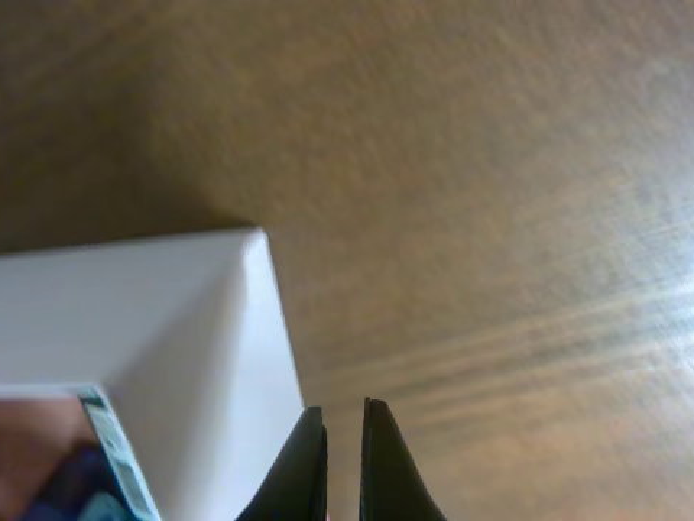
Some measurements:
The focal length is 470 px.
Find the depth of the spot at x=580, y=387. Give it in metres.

0.171 m

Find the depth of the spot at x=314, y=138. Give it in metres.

0.151 m

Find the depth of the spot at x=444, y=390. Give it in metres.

0.180 m

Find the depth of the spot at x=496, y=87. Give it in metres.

0.138 m

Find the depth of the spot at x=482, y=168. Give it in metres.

0.148 m

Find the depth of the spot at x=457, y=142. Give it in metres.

0.146 m

